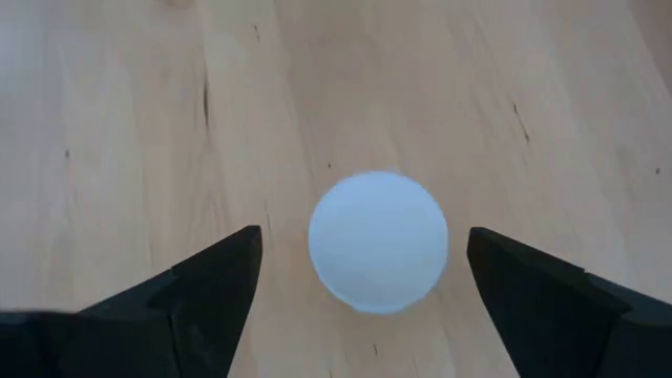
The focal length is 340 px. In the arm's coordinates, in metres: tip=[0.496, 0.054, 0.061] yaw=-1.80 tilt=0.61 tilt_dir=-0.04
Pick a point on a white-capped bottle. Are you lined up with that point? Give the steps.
White-capped bottle: at (378, 242)
Going straight down, the gripper lands at: (367, 244)
Offset right in the picture ≈ 0.004 m
Offset up in the picture ≈ 0.001 m
Picture right, in the arm's axes = (cos(yaw), sin(yaw)) = (cos(-1.80), sin(-1.80)) = (-0.227, -0.974)
Picture up, in the arm's axes = (-sin(yaw), cos(yaw)) = (0.974, -0.227)
Move = offset right * picture right + offset up * picture up = 0.004 * (-0.227, -0.974) + 0.001 * (0.974, -0.227) = (0.000, -0.004) m
Goal = tip + move = (0.496, 0.054) + (0.000, -0.004) = (0.496, 0.050) m
Length of the move = sqrt(0.000^2 + (-0.004)^2) = 0.004 m
Lined up (within 0.02 m)? 0.004 < 0.02, so yes
